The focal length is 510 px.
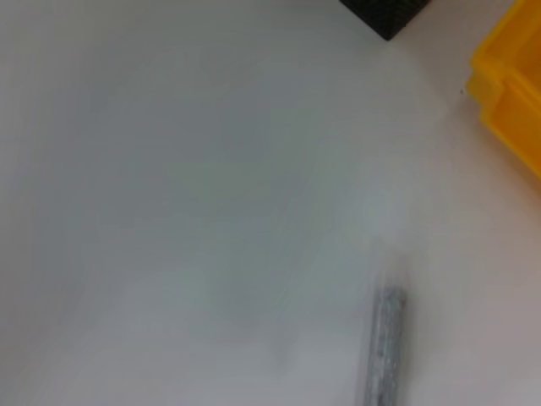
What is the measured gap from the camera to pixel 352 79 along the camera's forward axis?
256 mm

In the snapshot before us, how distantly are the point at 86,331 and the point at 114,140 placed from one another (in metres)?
0.097

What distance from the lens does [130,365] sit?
24.5 centimetres

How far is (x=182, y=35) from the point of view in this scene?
27.2cm

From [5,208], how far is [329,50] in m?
0.185

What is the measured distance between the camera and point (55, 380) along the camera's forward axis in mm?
249

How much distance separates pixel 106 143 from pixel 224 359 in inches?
4.92

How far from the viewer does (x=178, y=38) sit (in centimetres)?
27.2

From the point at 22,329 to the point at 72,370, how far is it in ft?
0.110

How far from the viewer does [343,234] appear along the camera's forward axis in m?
0.243

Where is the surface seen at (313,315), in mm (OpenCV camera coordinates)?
(17, 52, 238)

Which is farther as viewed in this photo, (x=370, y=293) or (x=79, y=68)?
(x=79, y=68)

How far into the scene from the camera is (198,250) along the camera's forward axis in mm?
251

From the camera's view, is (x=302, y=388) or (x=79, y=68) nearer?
(x=302, y=388)

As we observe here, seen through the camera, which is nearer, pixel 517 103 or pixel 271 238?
pixel 517 103

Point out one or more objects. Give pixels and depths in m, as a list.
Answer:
- pen holder (389, 13): 0.234 m

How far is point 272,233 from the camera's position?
248 mm

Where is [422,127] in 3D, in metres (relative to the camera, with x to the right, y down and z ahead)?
(0.070, -0.037, 0.247)
